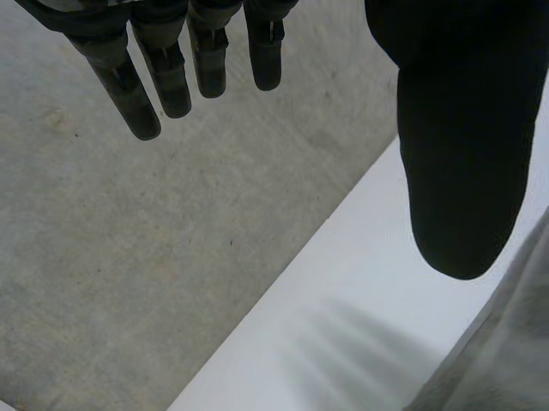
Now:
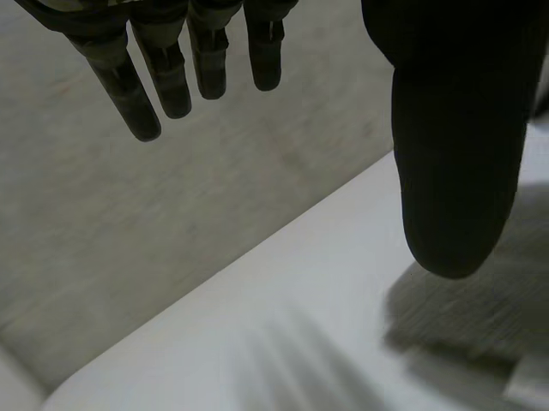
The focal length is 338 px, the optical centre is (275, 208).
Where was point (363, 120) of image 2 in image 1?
[382, 80]
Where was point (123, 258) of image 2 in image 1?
[165, 293]
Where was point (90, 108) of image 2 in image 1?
[90, 135]
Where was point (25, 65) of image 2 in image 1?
[7, 105]
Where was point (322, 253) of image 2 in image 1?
[397, 228]
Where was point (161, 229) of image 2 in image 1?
[199, 250]
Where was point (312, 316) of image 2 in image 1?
[431, 302]
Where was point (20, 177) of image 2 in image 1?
[32, 231]
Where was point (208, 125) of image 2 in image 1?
[221, 124]
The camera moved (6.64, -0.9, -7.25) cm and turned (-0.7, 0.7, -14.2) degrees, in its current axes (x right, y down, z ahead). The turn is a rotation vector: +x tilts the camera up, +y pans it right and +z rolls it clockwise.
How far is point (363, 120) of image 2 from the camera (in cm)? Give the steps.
In image 1: (382, 80)
Lens distortion: small
Corrected for the turn = (382, 80) rotated by (0.7, -0.7, 14.2) degrees = (407, 106)
Disparity in x = 407 - 363 = 44 px
Pixels from centre = 407 - 275 = 132 px
Depth = (focal length * move right - pixels from centre * move ahead) / disparity = (338 * 6.64 - 132 * (-7.25)) / 44 = (2244.32 - (-957)) / 44 = 3201.32 / 44 = 72.8 cm
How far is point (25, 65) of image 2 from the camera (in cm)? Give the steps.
In image 1: (7, 105)
Lens distortion: small
Corrected for the turn = (7, 105) rotated by (0.7, -0.7, 14.2) degrees = (33, 35)
Disparity in y = 35 - 65 = -30 px
Pixels from centre = 35 - 208 = -173 px
Depth = (focal length * move down - pixels from centre * move ahead) / disparity = (338 * (-0.9) - (-173) * (-7.25)) / (-30) = (-304.2 - 1254.25) / (-30) = -1558.45 / (-30) = 51.9 cm
